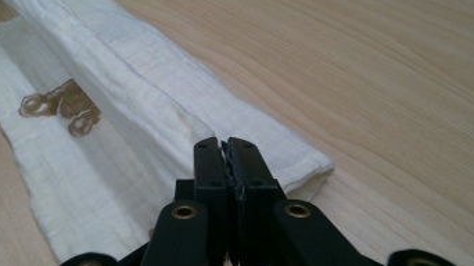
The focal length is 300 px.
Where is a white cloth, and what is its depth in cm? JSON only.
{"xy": [101, 176], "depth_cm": 18.4}
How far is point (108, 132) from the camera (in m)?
0.203
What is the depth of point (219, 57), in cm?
23.9
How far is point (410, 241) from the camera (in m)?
0.150
